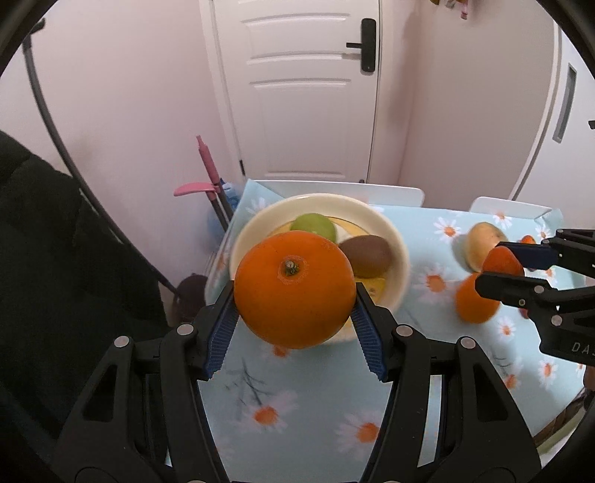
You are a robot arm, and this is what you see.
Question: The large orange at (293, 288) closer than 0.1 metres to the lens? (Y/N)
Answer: Y

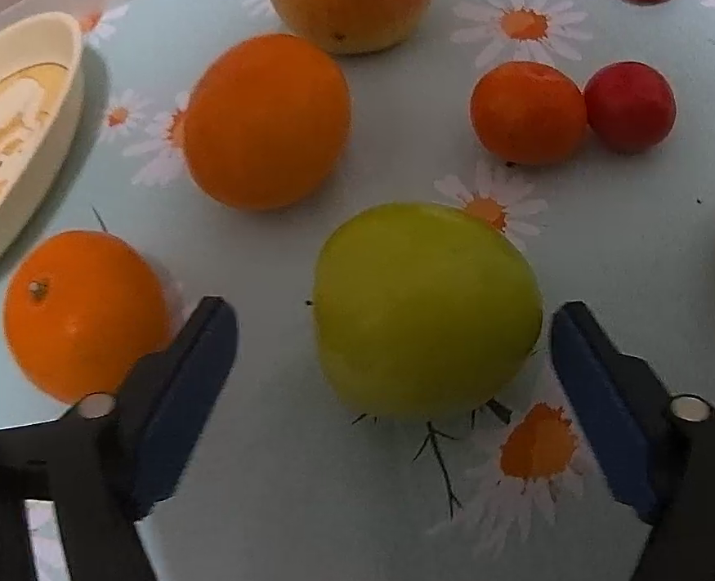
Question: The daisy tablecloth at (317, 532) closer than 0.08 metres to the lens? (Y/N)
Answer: N

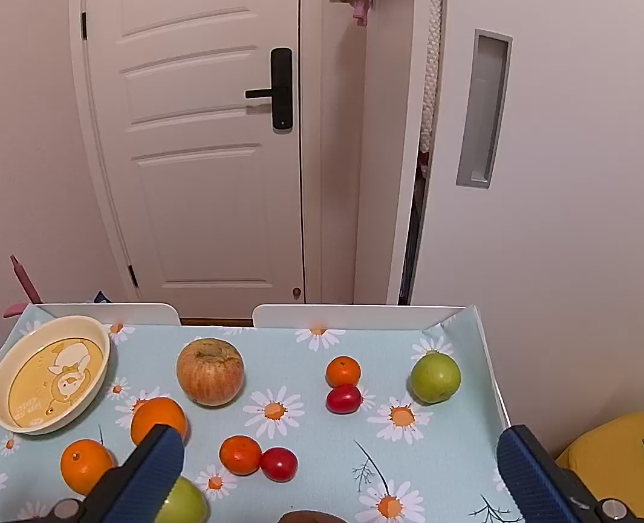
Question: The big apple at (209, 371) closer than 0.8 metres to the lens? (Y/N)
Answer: Y

